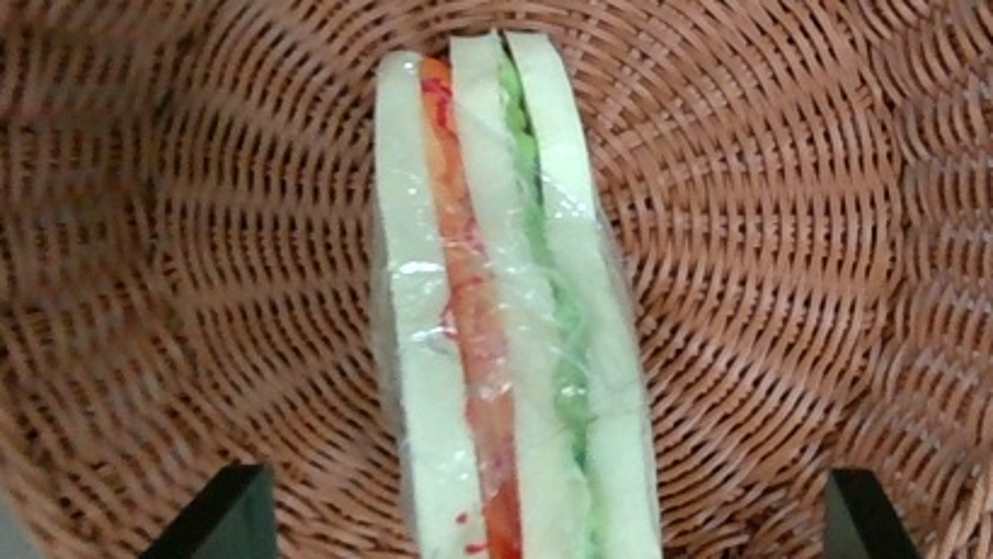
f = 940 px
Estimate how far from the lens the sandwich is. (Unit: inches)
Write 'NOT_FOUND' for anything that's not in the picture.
7
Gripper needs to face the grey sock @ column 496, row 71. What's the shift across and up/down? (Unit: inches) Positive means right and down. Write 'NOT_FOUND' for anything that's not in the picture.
NOT_FOUND
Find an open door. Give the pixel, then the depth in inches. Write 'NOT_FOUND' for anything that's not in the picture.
NOT_FOUND
